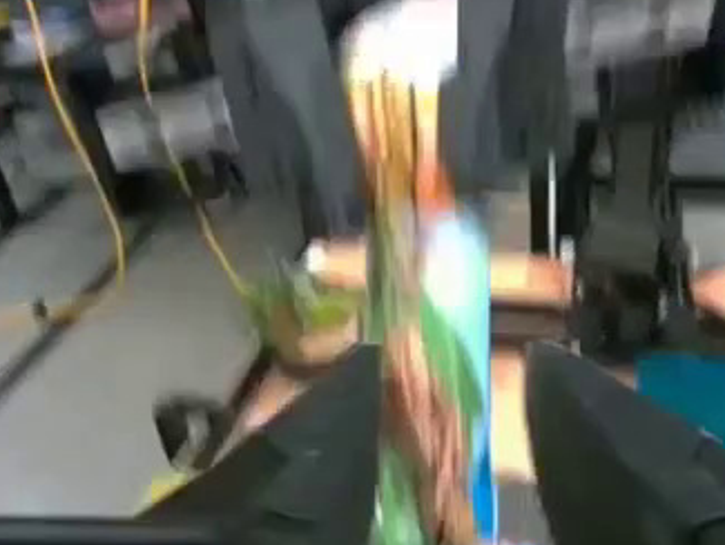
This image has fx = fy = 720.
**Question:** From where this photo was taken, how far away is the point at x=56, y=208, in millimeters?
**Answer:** 3419mm

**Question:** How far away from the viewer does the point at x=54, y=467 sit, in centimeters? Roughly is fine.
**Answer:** 199cm

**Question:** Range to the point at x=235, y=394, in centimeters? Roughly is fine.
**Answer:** 72cm

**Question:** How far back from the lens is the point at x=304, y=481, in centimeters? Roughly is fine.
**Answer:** 7cm

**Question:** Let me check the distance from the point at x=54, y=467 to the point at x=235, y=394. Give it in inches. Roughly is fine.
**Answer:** 60in

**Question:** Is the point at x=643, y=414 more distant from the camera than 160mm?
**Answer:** no

